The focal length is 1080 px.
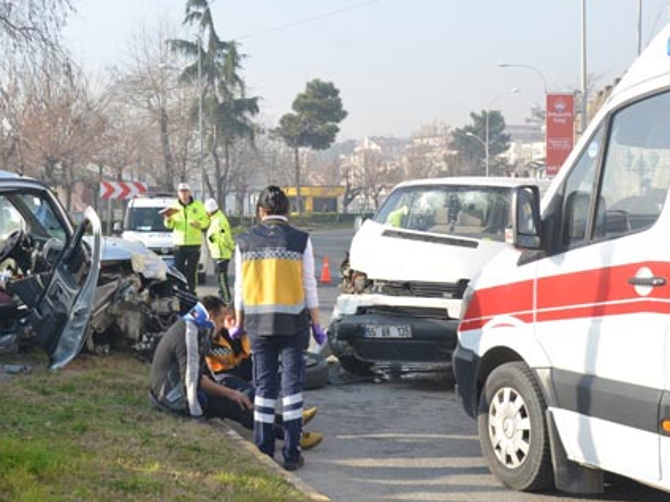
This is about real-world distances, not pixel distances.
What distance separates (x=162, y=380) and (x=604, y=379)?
3.55 metres

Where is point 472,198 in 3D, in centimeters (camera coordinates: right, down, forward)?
(137, -52, 1090)

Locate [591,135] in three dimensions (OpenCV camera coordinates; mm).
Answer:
(1447, -652, 6224)

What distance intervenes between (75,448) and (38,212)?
550 cm

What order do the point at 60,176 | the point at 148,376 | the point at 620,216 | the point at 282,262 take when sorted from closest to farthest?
the point at 620,216 < the point at 282,262 < the point at 148,376 < the point at 60,176

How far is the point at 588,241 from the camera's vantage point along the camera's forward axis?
5.97 m

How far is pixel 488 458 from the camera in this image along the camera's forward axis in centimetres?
681

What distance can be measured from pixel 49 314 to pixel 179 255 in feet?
21.7

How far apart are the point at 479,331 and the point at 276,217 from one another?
1.52m

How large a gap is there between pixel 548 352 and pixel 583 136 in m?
1.25

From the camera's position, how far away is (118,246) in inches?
441

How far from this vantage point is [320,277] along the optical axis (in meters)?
24.7

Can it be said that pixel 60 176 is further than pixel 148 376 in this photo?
Yes

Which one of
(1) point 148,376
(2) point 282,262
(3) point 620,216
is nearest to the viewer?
(3) point 620,216

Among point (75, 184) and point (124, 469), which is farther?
point (75, 184)

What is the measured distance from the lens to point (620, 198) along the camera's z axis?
5.78 m

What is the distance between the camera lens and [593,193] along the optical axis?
6.04m

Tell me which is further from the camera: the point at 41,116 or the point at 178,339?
the point at 41,116

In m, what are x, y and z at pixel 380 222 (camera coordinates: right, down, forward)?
(0.47, -0.29, 11.12)

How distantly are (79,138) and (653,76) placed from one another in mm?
40288

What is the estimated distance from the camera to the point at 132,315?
10.6 meters

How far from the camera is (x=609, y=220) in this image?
5.85 meters

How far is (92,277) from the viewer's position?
948 cm
